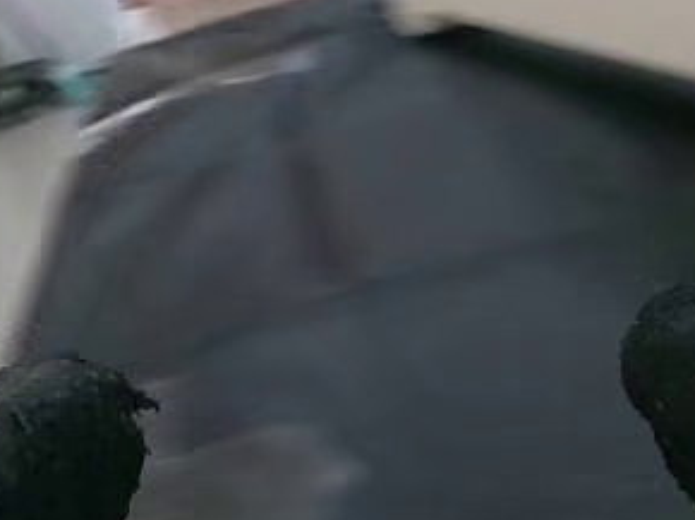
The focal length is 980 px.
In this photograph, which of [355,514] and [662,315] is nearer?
[662,315]

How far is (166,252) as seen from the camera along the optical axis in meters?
0.435

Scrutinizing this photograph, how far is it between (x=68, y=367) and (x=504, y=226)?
0.972ft

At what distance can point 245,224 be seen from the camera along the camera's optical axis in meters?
0.440

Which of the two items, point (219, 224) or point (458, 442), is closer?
point (458, 442)

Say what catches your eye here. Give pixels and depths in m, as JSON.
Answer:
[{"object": "cloth", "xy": [372, 238], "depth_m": 0.395}]

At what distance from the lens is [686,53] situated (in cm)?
40.3

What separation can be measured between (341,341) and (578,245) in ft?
0.302

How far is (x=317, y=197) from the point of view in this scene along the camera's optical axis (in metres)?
0.446

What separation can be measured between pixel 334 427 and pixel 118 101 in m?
0.458

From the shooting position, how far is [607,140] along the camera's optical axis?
1.374 feet

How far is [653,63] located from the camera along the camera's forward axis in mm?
427

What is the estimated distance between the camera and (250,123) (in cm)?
56.8

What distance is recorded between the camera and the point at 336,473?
270mm

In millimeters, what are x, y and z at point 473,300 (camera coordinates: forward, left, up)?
(334, -43, -14)

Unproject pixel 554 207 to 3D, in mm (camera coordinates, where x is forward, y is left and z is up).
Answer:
(377, -80, 20)

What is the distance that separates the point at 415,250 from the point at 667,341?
11.18 inches

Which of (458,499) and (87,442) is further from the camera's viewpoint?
(458,499)
